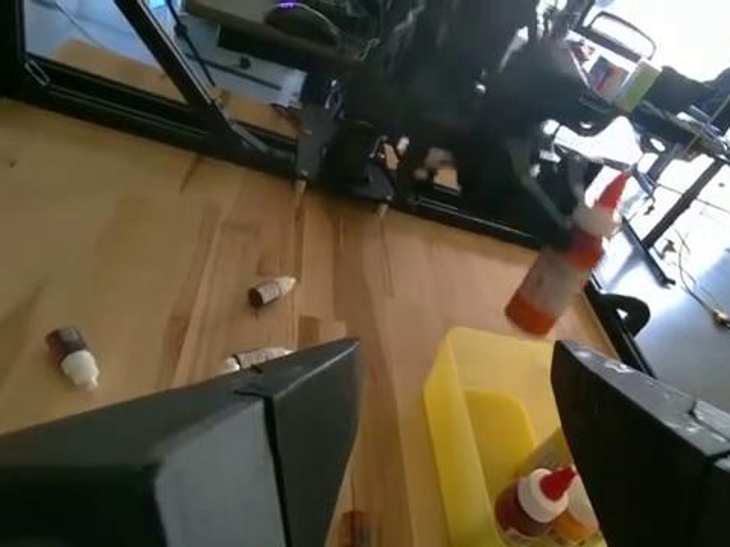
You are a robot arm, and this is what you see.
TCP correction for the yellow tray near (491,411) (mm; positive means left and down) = -57, 226
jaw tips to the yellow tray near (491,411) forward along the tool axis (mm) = 291
